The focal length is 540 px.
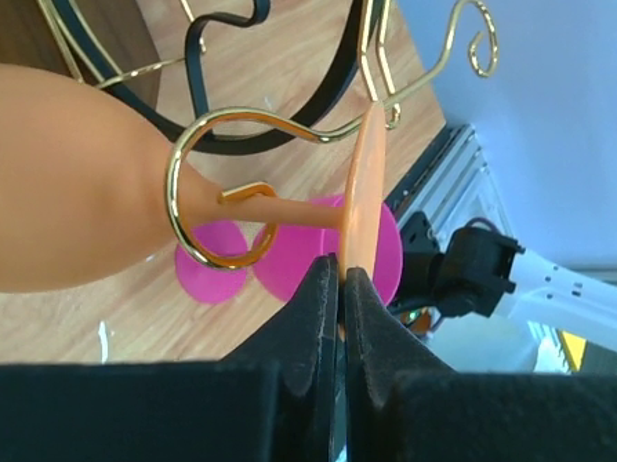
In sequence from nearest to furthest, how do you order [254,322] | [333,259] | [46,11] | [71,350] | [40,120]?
1. [333,259]
2. [40,120]
3. [46,11]
4. [71,350]
5. [254,322]

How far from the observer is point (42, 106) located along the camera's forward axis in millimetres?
171

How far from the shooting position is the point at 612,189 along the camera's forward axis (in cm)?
75.3

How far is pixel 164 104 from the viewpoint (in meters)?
0.44

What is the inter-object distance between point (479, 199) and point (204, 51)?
523 millimetres

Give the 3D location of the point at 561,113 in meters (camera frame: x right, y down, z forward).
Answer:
(0.354, -0.164, 0.725)

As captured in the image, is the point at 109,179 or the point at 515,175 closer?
the point at 109,179

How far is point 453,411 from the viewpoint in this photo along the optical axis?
3.2 cm

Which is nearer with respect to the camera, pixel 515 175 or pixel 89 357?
pixel 89 357

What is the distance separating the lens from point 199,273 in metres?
0.46

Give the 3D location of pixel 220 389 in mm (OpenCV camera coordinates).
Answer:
(-5, 10, 34)

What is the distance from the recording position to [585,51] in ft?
2.15

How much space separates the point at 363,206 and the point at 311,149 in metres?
0.41

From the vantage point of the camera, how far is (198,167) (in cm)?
46.1

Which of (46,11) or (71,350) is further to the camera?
(71,350)

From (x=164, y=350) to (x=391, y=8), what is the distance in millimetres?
520

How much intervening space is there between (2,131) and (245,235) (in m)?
0.33

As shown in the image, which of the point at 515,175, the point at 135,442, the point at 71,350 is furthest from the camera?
the point at 515,175

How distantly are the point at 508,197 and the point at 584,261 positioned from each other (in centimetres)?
16.2

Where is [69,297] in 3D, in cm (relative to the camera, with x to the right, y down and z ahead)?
(-16.4, 4.5, 38.4)

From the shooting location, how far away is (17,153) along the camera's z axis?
167 millimetres

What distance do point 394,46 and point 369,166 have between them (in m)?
0.57

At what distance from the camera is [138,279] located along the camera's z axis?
1.380 ft
